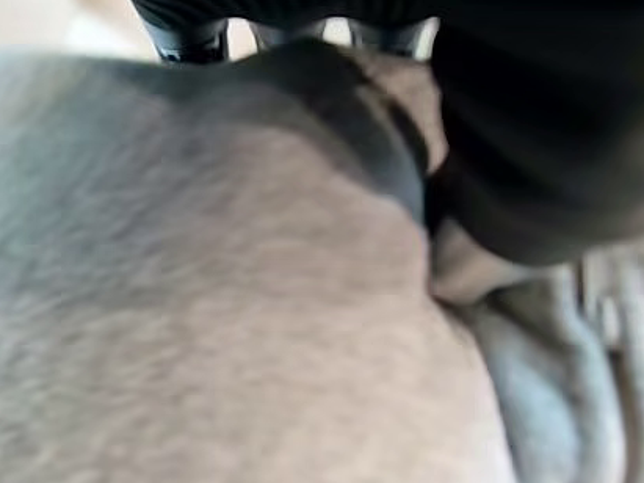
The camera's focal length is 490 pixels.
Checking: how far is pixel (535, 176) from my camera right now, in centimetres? 6.5 cm.
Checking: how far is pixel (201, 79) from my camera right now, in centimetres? 7.4 cm.
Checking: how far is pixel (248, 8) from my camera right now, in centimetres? 9.0 cm.
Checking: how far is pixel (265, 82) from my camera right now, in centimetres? 7.4 cm.
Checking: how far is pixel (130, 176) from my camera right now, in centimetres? 6.8 cm.
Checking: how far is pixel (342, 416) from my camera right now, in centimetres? 6.2 cm.
